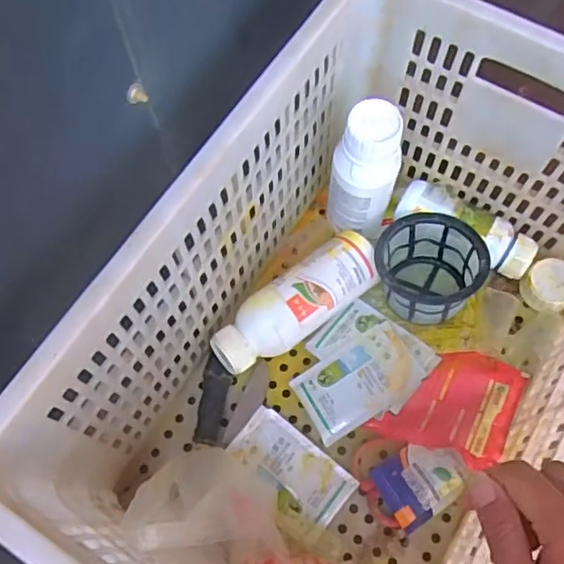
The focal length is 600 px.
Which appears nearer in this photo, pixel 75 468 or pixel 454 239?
pixel 75 468

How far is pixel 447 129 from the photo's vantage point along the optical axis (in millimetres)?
635

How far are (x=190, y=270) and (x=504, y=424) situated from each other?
36.8 centimetres

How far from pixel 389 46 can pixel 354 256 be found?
0.706ft

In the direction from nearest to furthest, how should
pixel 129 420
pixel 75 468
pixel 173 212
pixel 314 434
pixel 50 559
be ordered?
pixel 50 559 → pixel 173 212 → pixel 75 468 → pixel 129 420 → pixel 314 434

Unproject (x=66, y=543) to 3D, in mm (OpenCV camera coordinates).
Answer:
(-130, 158, 361)

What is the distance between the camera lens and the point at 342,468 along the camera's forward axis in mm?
624

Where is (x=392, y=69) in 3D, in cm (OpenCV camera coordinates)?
(11.4, -22.0, 61.9)

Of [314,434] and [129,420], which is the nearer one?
[129,420]

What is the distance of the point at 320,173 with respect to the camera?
716 millimetres

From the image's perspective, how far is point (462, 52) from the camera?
1.784 feet

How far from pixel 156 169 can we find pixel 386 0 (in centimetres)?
26.3

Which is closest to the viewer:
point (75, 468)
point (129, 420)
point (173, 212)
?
point (173, 212)

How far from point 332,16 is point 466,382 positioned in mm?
396

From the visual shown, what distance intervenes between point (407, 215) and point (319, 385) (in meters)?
0.215

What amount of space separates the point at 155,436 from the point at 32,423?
0.254 m

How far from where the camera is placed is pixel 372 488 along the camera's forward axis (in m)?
0.616

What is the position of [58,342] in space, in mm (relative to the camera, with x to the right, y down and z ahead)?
(-147, 40, 395)

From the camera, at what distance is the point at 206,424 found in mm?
637

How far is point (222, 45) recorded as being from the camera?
533 millimetres

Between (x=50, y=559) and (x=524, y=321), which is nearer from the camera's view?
(x=50, y=559)

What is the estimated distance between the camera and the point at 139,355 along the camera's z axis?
0.512 m

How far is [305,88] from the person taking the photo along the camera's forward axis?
533mm
